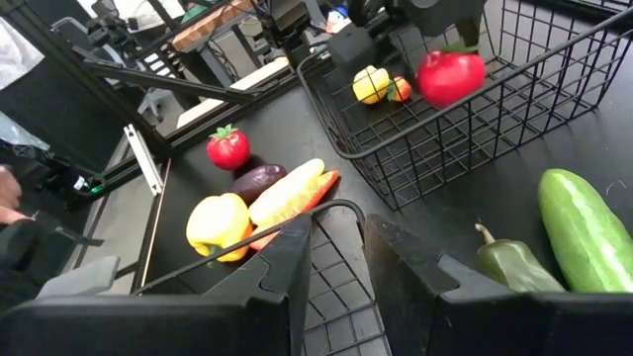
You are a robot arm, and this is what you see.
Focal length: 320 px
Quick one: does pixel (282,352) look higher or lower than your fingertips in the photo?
Lower
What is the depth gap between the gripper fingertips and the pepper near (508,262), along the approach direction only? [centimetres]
Approx. 10.5 centimetres
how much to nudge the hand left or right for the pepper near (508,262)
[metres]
Right 0.134 metres
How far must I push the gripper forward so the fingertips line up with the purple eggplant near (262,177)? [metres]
Approx. 0.318 metres
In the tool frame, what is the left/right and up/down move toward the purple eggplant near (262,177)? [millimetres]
Left 83 millimetres and down 103 millimetres
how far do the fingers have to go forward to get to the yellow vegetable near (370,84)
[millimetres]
Approx. 391 millimetres
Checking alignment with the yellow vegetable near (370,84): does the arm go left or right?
Right
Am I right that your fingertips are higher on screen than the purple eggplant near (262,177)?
No
